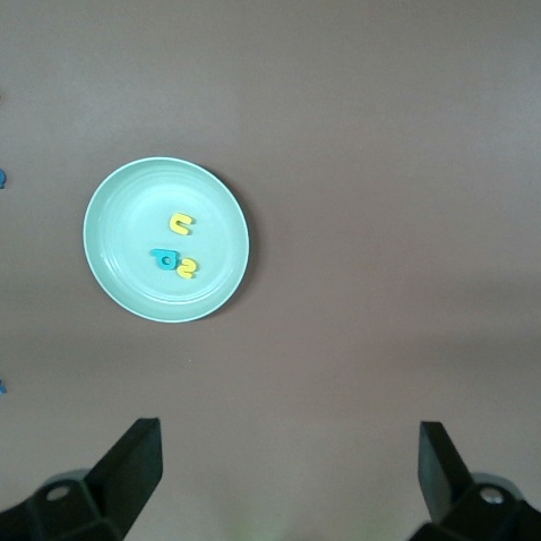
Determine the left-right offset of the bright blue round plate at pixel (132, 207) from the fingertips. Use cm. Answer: left: 21.7 cm
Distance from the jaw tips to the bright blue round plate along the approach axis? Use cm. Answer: about 38.2 cm
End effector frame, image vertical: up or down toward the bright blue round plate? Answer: up
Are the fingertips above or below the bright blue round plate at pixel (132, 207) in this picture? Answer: below
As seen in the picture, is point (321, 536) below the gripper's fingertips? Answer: yes
